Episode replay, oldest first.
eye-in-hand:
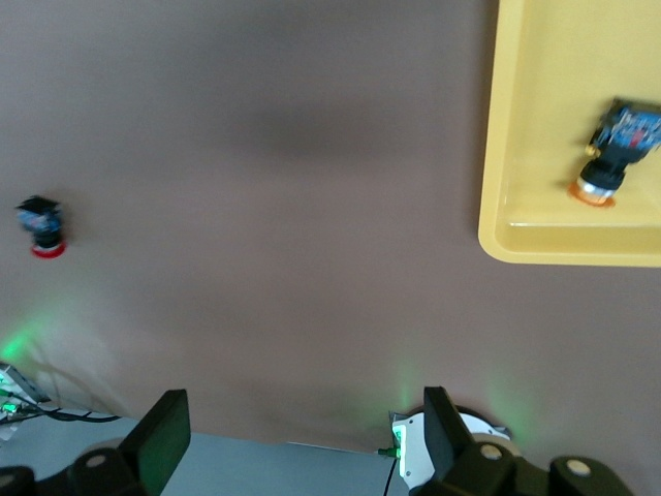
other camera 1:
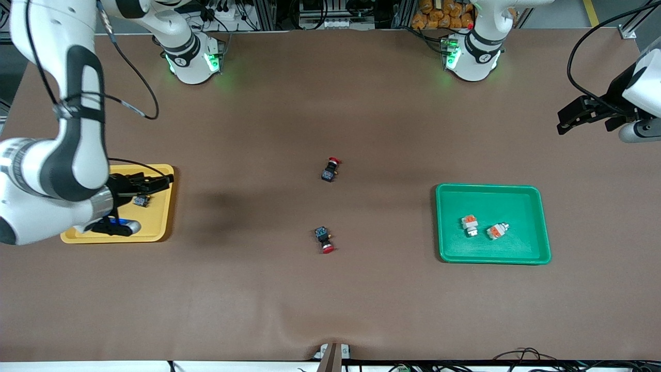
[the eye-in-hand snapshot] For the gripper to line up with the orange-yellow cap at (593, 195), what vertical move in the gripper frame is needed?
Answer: up 8.5 cm
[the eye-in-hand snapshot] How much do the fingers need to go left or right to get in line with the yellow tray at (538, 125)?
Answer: right 17.8 cm
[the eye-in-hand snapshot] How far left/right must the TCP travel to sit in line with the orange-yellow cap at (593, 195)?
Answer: right 22.0 cm
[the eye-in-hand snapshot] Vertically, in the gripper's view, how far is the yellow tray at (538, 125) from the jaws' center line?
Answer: up 14.1 cm
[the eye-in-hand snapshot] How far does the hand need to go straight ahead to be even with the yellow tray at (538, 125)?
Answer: approximately 17.1 cm
